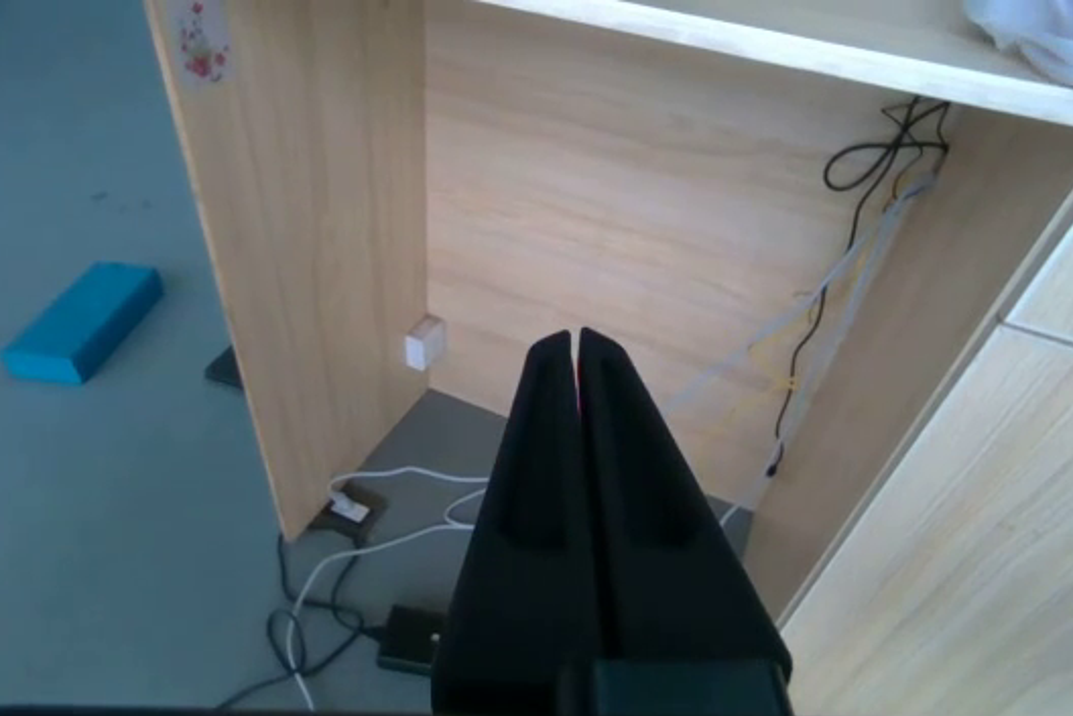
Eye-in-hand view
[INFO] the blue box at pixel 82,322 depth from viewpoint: 1.42 m
